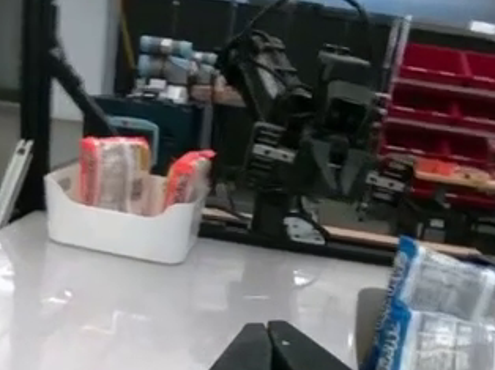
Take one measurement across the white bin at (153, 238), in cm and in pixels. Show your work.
Real size ≈ 18.9 cm
Edges: (47, 199), (198, 230)
Size in the image = √((198 − 47)² + (230 − 199)²) = 154 px
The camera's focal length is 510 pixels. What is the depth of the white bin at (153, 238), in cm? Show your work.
Depth = focal length × real size ÷ size in the image = 510 × 18.9 ÷ 154 = 62.6 cm
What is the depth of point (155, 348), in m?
0.45
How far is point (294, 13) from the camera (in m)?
4.29
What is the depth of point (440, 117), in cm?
391.6
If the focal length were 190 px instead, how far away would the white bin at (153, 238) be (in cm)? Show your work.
Depth = focal length × real size ÷ size in the image = 190 × 18.9 ÷ 154 = 23.3 cm
